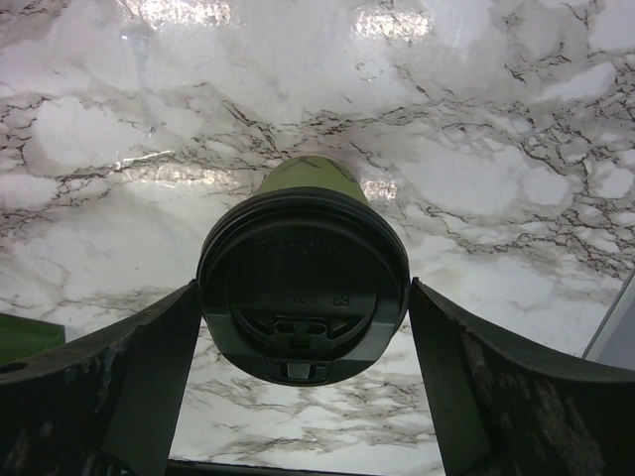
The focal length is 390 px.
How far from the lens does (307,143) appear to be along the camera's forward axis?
242mm

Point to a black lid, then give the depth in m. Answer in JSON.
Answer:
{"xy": [303, 283], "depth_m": 0.151}

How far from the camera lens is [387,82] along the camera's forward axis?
0.735ft

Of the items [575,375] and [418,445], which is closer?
[575,375]

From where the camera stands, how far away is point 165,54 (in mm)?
219

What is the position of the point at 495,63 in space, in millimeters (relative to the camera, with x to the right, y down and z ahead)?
(99, -100, 218)

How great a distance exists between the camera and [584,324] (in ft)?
1.010

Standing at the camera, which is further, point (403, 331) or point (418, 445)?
point (418, 445)

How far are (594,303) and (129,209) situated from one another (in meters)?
0.351

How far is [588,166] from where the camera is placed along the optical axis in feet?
0.805

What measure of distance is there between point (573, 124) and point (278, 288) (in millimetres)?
208

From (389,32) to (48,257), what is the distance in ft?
0.921

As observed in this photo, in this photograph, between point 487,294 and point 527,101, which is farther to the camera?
point 487,294

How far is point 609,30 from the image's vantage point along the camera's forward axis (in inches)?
8.23

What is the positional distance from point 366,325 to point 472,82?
157mm

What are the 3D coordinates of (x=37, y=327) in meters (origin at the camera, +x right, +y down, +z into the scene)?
(-0.228, 0.071, 0.311)

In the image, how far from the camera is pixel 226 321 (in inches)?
6.13

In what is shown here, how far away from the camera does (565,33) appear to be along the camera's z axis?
0.210m
